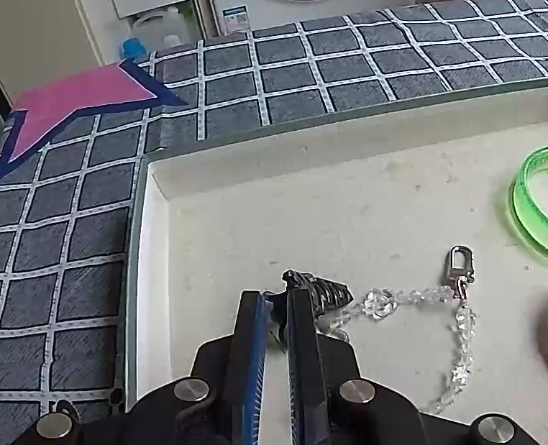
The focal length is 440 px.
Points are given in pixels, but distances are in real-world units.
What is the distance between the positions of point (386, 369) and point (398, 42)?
0.856 ft

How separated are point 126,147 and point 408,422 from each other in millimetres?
267

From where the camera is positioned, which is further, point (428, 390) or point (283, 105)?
point (283, 105)

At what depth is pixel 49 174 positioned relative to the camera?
0.289 metres

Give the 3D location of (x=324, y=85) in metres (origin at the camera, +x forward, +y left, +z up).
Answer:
(0.301, -0.036, 0.096)

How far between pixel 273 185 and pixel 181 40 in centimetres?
106.1

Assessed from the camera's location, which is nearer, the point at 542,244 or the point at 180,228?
the point at 542,244

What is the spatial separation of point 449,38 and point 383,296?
24.6 cm

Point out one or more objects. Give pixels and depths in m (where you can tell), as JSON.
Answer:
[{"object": "checked tablecloth", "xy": [44, 259], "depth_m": 0.240}, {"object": "tray", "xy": [145, 216], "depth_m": 0.211}, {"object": "clear bead chain", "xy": [464, 326]}]

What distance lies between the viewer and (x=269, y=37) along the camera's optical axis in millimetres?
350

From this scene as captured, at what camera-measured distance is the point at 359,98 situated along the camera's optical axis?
0.286 metres

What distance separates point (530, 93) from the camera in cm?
22.8

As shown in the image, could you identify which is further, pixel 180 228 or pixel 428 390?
pixel 180 228

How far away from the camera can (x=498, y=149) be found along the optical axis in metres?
0.235

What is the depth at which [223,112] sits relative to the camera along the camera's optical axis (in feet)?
0.977

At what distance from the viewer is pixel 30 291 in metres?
0.227

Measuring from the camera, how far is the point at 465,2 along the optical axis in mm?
359

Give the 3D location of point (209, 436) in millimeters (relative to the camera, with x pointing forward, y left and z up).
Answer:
(75, 12, -40)
